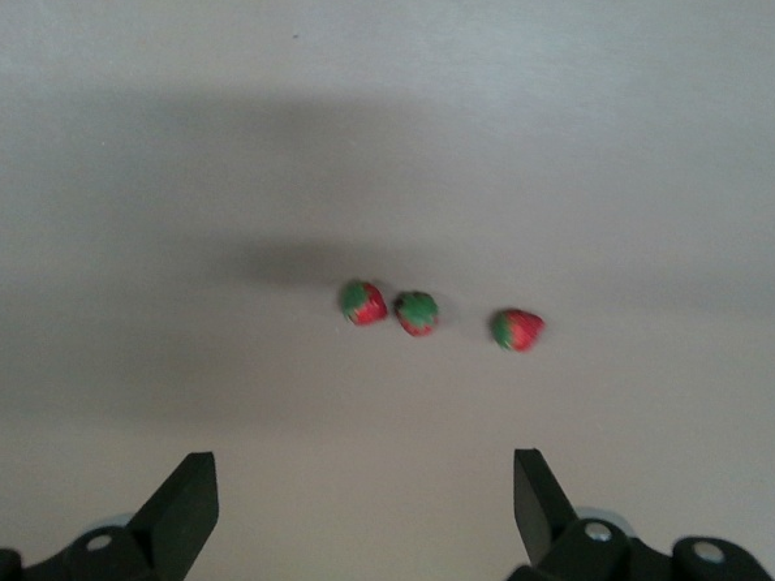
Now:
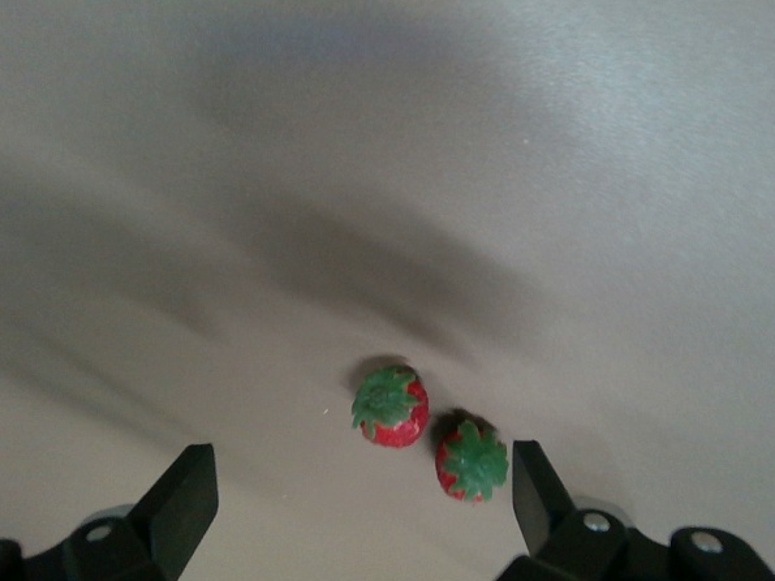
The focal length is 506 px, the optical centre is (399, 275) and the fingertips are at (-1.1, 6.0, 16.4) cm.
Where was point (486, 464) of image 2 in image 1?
[419, 306]
